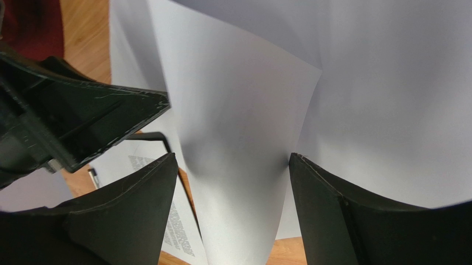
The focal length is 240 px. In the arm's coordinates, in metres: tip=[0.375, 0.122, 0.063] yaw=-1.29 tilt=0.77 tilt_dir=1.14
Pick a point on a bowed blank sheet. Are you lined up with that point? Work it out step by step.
Bowed blank sheet: pixel (243, 110)
Where the gripper would land if it went straight down: (231, 159)
Offset right in the picture ~ 0.008 m
Offset up in the picture ~ 0.033 m
Picture right, in the arm's axes = (cos(yaw), sin(yaw)) = (cos(-1.29), sin(-1.29)) = (0.277, -0.961)
Picture up, in the arm's axes = (-sin(yaw), cos(yaw)) = (0.961, 0.277)
Move = offset right * picture right + offset up * picture up = 0.008 * (0.277, -0.961) + 0.033 * (0.961, 0.277) = (0.034, 0.001) m
Target = tip + move = (0.375, 0.122) + (0.034, 0.001) = (0.409, 0.123) m
Distance to move = sqrt(0.034**2 + 0.001**2) = 0.034 m
Lined up (within 0.02 m)? 0.034 >= 0.02, so no
